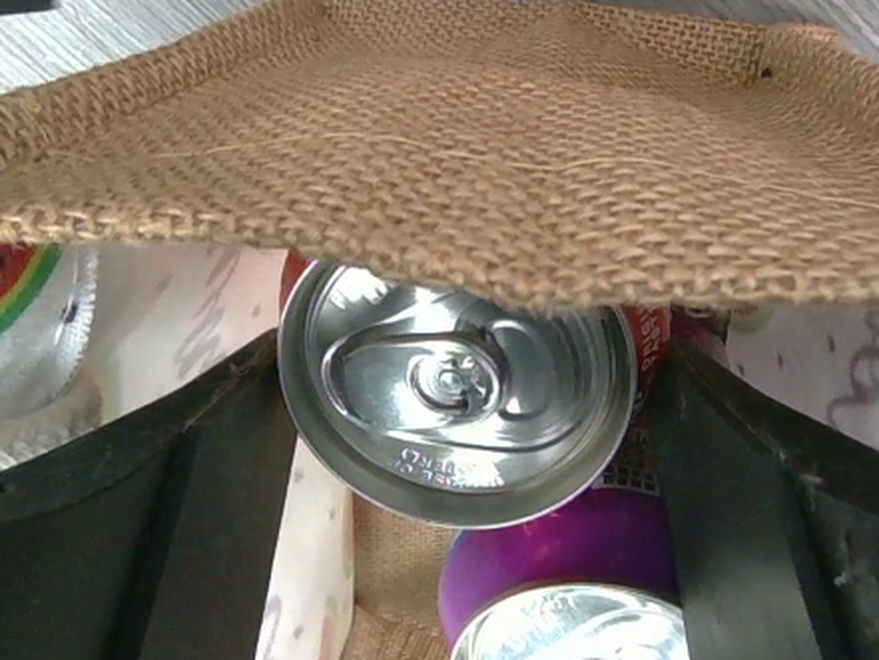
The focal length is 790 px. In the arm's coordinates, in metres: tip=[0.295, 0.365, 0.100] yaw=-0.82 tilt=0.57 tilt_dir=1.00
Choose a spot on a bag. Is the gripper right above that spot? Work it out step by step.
Bag: pixel (519, 154)
Going straight down, the gripper lands at: (472, 348)
Gap right in the picture ≈ 0.012 m
Gap up in the picture ≈ 0.045 m
Picture right, in the arm's axes = (cos(yaw), sin(yaw)) = (cos(-0.82), sin(-0.82)) = (0.682, -0.731)
Picture up, in the arm's axes = (-sin(yaw), cos(yaw)) = (0.731, 0.682)
Move = gap right · picture right + gap up · picture up = 0.012 · (0.682, -0.731) + 0.045 · (0.731, 0.682) = (0.041, 0.022) m
Target = tip + move = (0.295, 0.365) + (0.041, 0.022) = (0.336, 0.387) m
Distance to move = √(0.041² + 0.022²) = 0.047 m
Lined up (within 0.02 m)? 0.047 ≥ 0.02, so no
